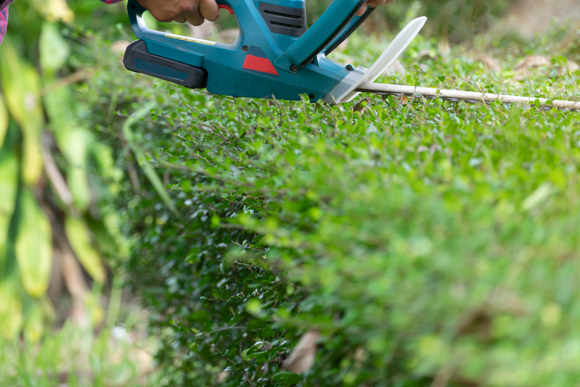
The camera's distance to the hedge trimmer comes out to 1290 mm.
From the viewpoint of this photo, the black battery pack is 1406 mm away.
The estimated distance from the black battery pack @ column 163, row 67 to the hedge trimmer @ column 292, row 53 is 211 mm.
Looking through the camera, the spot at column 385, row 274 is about 792 mm away.
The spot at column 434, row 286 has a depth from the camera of 782 mm.
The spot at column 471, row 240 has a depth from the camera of 800 mm.
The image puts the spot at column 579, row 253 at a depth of 793 mm.
